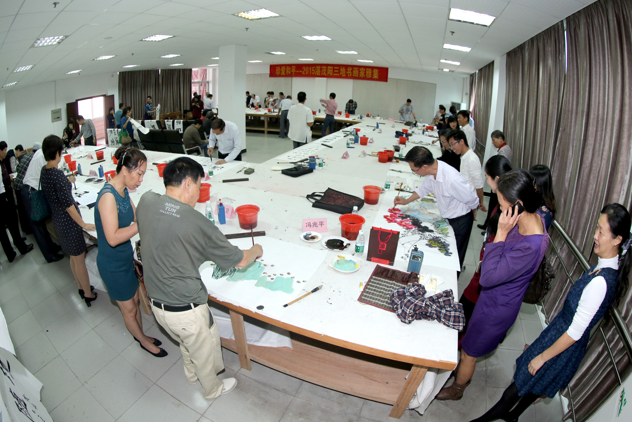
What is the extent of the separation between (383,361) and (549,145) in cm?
343

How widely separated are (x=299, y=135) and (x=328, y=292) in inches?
230

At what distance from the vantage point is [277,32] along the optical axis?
21.7ft

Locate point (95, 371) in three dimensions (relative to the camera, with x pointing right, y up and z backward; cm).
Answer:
(-163, -118, -243)

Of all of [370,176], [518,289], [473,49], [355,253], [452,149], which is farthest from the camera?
[473,49]

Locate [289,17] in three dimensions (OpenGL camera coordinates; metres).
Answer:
(-0.42, 3.09, -5.18)

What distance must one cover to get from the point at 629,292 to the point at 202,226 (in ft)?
8.02

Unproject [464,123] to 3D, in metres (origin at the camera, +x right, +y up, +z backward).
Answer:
(2.73, 1.60, -5.99)

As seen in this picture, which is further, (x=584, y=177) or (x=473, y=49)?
(x=473, y=49)

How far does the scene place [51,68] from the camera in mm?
7369

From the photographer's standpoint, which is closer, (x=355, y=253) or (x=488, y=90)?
(x=355, y=253)

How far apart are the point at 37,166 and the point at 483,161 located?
873cm

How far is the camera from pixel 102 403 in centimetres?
220

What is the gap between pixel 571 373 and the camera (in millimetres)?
1777

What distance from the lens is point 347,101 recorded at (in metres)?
13.7

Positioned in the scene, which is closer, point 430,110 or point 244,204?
point 244,204

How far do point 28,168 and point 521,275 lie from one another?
4.53 m

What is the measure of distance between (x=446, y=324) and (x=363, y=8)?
410 centimetres

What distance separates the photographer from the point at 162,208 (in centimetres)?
162

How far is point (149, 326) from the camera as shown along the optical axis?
113 inches

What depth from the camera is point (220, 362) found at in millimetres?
2129

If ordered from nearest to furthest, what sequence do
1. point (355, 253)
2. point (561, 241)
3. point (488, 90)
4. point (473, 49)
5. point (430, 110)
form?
1. point (355, 253)
2. point (561, 241)
3. point (473, 49)
4. point (488, 90)
5. point (430, 110)

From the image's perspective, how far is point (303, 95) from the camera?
23.0 feet
